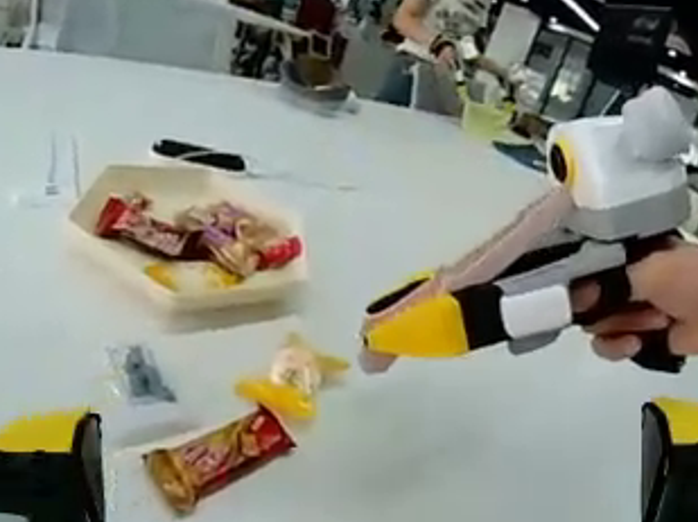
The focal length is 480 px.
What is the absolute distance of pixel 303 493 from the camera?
0.803 feet

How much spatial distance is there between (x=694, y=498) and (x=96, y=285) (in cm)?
35.9

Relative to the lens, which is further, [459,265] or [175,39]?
[175,39]

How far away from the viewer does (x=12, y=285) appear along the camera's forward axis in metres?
0.279

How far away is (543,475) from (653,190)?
0.218 metres

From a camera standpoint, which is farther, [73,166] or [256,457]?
[73,166]

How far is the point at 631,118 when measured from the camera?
0.664 feet

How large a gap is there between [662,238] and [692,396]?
0.395 m

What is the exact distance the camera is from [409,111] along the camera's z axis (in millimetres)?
1440

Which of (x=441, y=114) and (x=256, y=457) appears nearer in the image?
(x=256, y=457)

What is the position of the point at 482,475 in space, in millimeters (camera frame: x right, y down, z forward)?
(87, 148, 293)

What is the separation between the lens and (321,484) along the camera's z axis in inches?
9.98

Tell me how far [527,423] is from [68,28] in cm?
106.9

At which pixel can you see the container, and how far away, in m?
(190, 279), 0.333 m

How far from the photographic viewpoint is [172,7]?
98.2cm

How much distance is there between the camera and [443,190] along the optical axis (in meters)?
0.821

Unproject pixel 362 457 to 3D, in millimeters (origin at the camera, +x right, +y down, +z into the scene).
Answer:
(8, 123, 281)

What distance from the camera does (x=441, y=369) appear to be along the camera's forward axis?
384mm
